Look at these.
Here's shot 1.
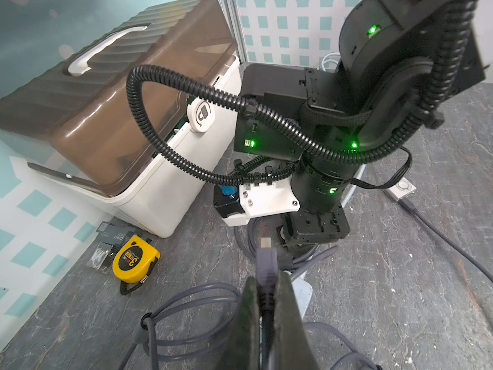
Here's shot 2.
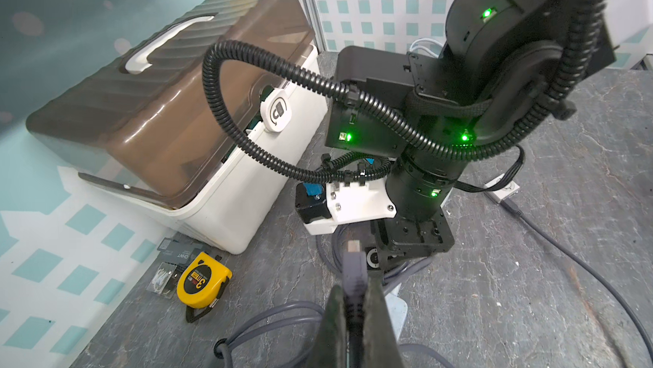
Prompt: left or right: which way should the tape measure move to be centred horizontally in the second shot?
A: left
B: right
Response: B: right

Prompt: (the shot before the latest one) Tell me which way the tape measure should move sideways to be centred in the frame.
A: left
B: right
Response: B: right

